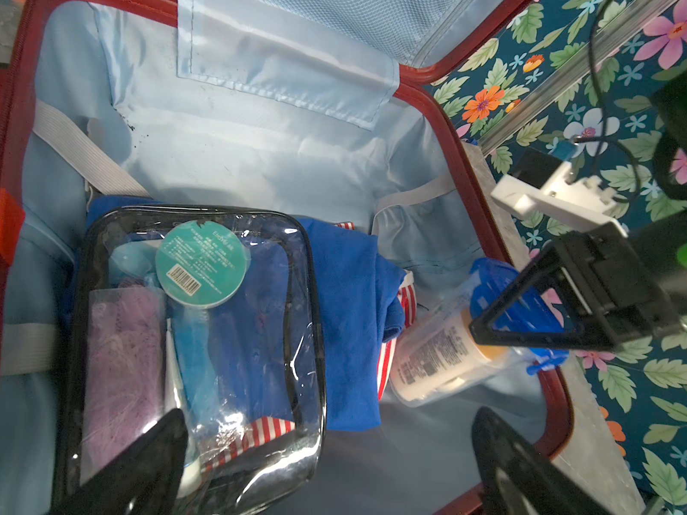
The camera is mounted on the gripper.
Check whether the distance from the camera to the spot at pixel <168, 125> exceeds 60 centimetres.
Nope.
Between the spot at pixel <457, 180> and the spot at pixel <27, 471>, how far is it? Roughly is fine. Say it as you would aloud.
Forty-three centimetres.
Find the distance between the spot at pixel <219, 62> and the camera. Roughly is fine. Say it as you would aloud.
Twenty-nine centimetres.
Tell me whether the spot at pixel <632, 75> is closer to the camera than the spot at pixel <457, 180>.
Nope.
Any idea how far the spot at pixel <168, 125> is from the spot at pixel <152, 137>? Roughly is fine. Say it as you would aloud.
Two centimetres.
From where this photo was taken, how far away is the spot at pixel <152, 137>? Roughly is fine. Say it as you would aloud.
Thirty centimetres.
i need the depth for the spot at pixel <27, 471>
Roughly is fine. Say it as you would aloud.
Thirteen centimetres.
